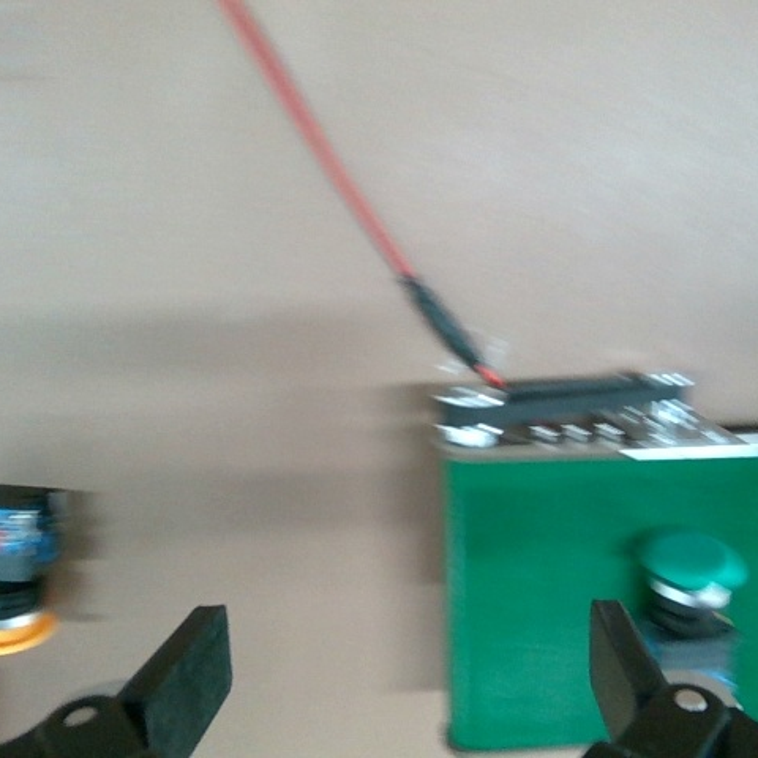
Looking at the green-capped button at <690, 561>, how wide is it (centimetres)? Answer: 2.5
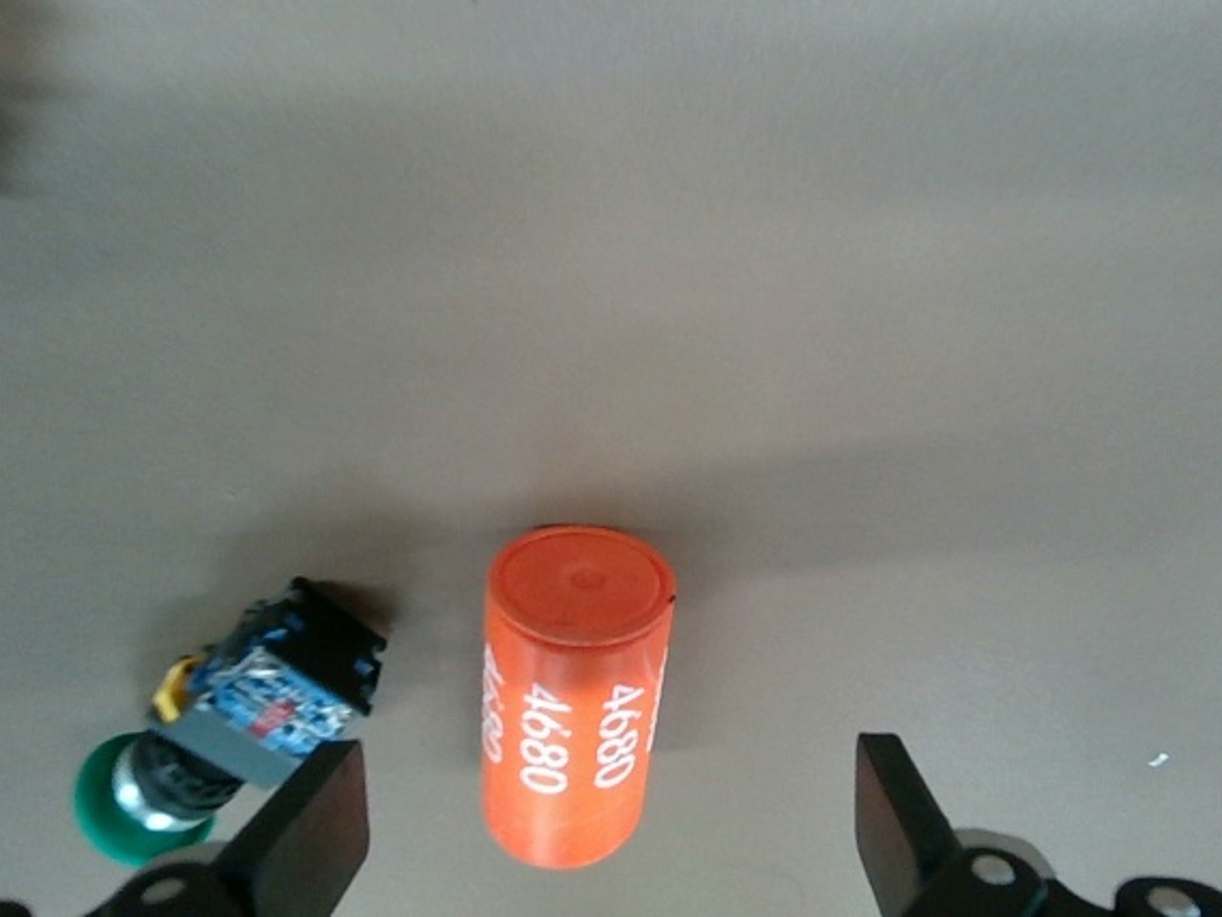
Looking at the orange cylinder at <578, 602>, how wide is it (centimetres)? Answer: 4.3
